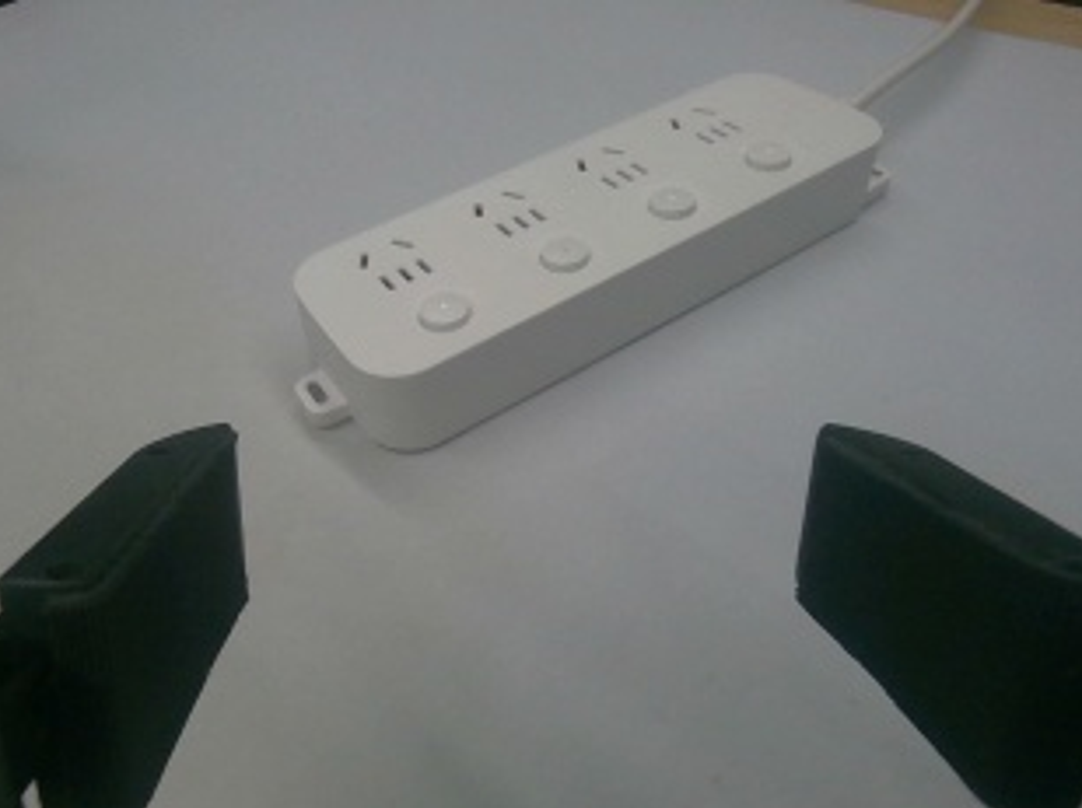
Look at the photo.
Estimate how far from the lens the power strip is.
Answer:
8.6 inches
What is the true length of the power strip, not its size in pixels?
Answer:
8.4 inches
